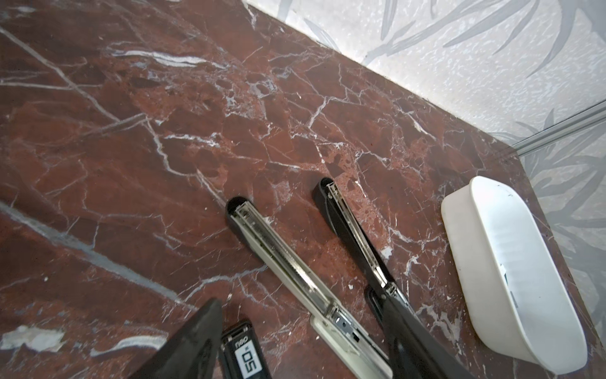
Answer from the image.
1. hey which is further back, point (546, 68) or point (462, 322)
Point (546, 68).
2. Figure out whether point (365, 64) or point (161, 244) is nearer the camera.
Point (161, 244).
3. How far back from the lens is point (462, 84), in mm?
Around 530 mm.
4. Please estimate how far point (234, 126) lies from point (337, 108). [mm]
Around 187 mm.
5. Am I right that point (234, 126) is closer to the camera than point (337, 108), or not?
Yes.
6. If you measured straight from point (546, 68) to point (161, 244) with a ruler, what would you get, in mm?
Around 809 mm.
